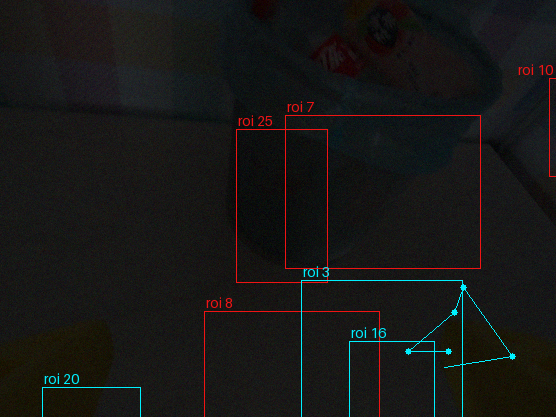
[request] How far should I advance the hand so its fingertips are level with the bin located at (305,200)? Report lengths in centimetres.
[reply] 25.8 centimetres
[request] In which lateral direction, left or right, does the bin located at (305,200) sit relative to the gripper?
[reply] right
